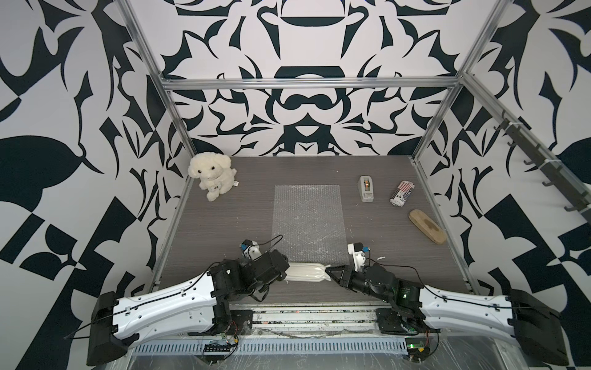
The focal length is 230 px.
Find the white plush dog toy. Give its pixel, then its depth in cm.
(218, 177), 99.7 cm
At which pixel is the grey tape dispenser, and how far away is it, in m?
(366, 184), 1.057 m
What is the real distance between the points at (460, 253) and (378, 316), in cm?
47.3
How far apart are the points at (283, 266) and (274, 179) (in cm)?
60.6
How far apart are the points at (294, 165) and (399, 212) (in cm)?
56.6
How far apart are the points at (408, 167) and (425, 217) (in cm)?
34.9
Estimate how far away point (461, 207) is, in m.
0.947
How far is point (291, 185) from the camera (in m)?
1.096
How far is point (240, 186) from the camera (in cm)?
110.6
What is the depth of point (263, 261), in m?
0.550
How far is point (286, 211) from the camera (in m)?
1.020
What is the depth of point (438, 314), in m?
0.573
